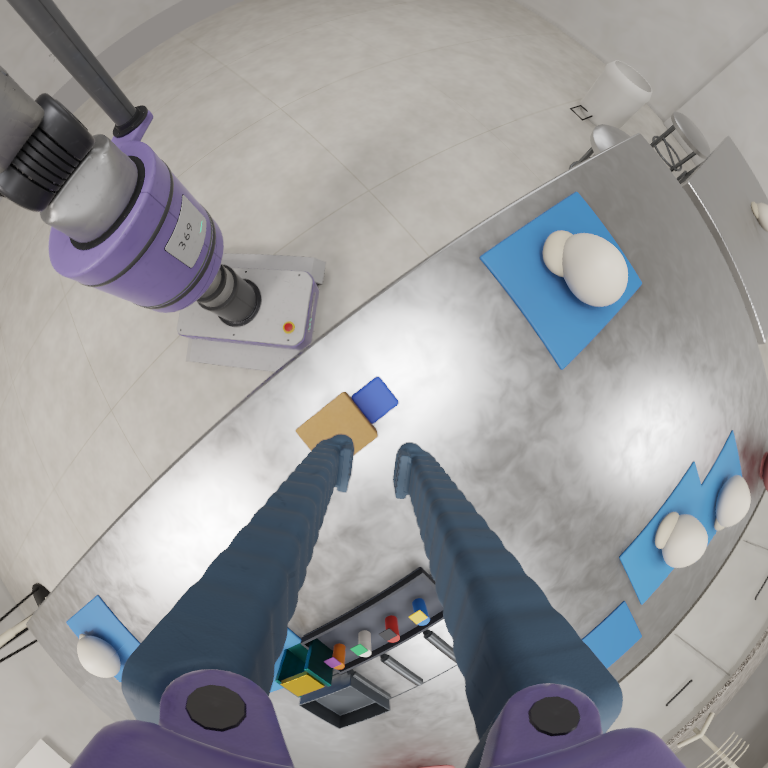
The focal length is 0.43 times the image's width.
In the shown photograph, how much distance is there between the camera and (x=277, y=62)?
1431mm

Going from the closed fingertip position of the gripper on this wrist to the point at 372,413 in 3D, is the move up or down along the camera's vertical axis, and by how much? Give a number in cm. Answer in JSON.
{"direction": "up", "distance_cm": 2.7}

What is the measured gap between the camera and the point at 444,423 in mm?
582

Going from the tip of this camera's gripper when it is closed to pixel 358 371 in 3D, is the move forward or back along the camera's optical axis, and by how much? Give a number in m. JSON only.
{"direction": "forward", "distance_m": 0.283}

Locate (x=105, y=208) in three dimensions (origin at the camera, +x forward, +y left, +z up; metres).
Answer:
(0.329, 0.437, 0.275)

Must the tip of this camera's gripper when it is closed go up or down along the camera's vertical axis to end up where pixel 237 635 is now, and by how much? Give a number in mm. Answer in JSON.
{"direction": "up", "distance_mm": 23}

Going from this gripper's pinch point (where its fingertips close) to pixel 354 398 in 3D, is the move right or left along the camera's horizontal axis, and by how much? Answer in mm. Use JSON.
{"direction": "left", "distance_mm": 39}

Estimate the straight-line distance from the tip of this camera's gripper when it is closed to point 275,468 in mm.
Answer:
341

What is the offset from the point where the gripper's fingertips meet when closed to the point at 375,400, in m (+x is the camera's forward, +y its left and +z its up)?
(0.238, 0.004, 0.048)

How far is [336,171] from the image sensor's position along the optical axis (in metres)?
1.44

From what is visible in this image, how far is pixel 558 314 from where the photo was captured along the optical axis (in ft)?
1.93

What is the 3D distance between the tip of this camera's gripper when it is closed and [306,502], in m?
0.16

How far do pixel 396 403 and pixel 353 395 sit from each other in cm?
7.1

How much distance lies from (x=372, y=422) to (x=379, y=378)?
73 millimetres

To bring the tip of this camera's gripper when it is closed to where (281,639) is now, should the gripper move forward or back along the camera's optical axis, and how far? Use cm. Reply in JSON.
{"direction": "back", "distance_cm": 22.2}

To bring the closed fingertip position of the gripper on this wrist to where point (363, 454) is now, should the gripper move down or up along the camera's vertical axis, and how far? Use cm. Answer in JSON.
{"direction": "down", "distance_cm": 5.1}

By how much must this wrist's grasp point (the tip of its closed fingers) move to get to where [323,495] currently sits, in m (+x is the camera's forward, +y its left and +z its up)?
(-0.124, 0.024, 0.014)

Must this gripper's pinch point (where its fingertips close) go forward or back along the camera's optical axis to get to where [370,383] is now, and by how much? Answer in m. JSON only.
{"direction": "forward", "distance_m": 0.239}

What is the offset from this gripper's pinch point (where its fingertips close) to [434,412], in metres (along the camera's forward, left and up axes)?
(0.288, -0.100, 0.023)

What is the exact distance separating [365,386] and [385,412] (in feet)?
0.17
